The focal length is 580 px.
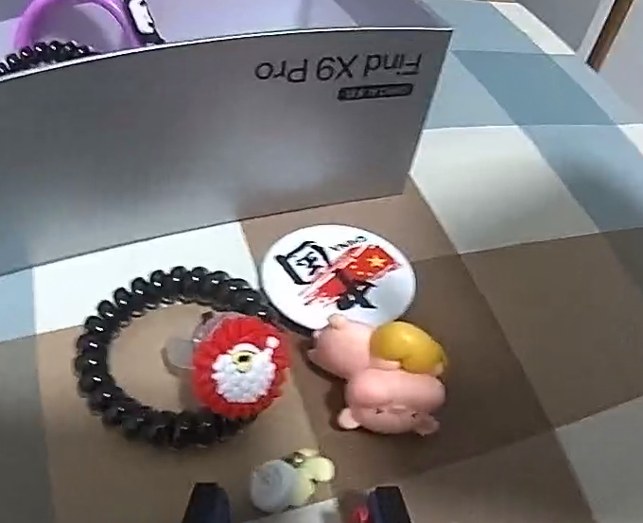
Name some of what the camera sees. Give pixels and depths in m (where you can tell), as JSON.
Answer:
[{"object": "Santa", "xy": [242, 370], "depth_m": 0.121}, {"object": "white badge", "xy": [339, 280], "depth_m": 0.156}, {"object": "small pale charm", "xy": [288, 479], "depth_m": 0.116}, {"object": "black coil hair tie", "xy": [143, 424]}, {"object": "silver box", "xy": [104, 144], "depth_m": 0.135}]

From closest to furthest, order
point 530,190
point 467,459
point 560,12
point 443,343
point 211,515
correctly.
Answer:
point 211,515 → point 467,459 → point 443,343 → point 530,190 → point 560,12

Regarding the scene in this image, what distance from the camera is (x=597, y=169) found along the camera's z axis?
0.224 meters

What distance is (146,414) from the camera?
0.404 ft

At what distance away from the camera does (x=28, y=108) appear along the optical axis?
11.8 cm

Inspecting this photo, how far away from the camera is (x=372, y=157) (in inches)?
6.88

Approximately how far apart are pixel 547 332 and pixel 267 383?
8.8 cm

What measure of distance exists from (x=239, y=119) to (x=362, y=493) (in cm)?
9.7

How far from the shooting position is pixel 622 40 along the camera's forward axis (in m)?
0.416

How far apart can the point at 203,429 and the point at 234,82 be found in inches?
3.24

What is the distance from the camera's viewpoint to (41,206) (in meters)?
0.140

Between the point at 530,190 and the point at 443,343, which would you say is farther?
the point at 530,190

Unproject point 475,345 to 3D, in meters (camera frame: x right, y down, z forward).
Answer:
(0.043, 0.022, 0.156)

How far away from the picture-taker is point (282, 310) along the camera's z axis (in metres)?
0.149

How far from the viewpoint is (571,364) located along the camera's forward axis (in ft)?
0.514

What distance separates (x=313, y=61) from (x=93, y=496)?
0.116 metres

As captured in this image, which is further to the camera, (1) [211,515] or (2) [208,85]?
(2) [208,85]

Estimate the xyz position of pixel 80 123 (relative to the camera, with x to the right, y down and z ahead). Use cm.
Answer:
(-5.6, -3.4, 12.8)
